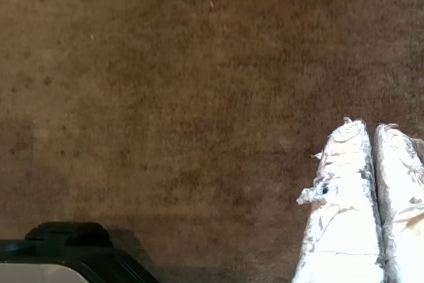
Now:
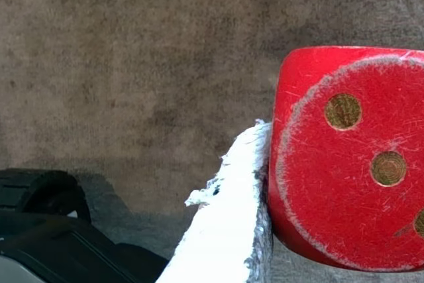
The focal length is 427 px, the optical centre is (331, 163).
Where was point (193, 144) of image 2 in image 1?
[213, 200]
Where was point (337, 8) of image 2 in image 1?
[335, 82]
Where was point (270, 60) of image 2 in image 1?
[281, 126]
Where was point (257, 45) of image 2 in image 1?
[270, 113]
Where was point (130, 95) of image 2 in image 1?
[161, 159]
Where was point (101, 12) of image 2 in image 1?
[142, 92]
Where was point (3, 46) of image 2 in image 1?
[58, 121]
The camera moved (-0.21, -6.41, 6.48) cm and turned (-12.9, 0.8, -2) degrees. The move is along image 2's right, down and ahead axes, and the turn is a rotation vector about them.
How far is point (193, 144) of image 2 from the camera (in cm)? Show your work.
Same point in image 1: (213, 200)
Lens distortion: small
With the camera's turn undone = (213, 200) rotated by (12.9, -0.8, 2) degrees = (206, 99)
Shift in y = 99 - 144 = -45 px
Pixels from centre = 99 - 163 = -64 px
Depth = (focal length * move down - pixels from centre * move ahead) / shift = (427 * (-6.41) - (-64) * 6.48) / (-45) = (-2737.07 - (-414.72)) / (-45) = -2322.35 / (-45) = 51.6 cm
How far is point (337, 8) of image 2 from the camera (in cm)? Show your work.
Same point in image 1: (335, 82)
Lens distortion: small
With the camera's turn undone = (335, 82) rotated by (12.9, -0.8, 2) degrees = (334, -24)
Shift in y = -24 - 8 = -32 px
Pixels from centre = -24 - 163 = -187 px
Depth = (focal length * move down - pixels from centre * move ahead) / shift = (427 * (-6.41) - (-187) * 6.48) / (-32) = (-2737.07 - (-1211.76)) / (-32) = -1525.31 / (-32) = 47.7 cm
